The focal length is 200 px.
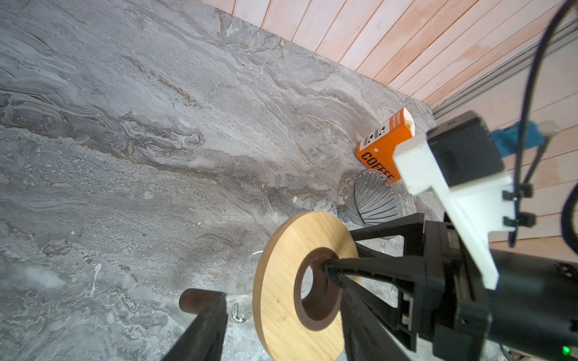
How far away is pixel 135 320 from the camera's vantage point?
0.220 meters

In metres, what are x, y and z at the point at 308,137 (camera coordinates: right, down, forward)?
(0.052, -0.095, 0.421)

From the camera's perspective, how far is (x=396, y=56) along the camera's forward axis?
1.835 feet

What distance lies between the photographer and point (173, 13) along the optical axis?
36.4cm

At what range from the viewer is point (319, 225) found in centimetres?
18.1

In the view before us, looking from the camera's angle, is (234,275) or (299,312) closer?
(299,312)

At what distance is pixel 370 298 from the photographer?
0.169 metres

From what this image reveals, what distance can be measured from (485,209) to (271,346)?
0.158m

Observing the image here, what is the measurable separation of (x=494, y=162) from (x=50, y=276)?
0.370 meters

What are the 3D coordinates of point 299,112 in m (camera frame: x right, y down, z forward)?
(0.035, -0.144, 0.430)

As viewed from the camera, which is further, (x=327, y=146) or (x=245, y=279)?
(x=327, y=146)

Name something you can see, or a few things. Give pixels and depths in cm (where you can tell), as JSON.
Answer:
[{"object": "dripper", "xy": [375, 200]}, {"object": "brown handle", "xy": [194, 301], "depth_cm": 19.8}, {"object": "glass vessel", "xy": [241, 309]}]

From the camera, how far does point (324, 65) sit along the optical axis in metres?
0.525

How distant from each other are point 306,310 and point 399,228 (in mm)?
108

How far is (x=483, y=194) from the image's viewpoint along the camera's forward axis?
118 millimetres

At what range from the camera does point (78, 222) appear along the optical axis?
0.223 metres

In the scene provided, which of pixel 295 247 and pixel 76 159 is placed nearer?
pixel 295 247

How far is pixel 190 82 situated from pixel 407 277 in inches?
14.94
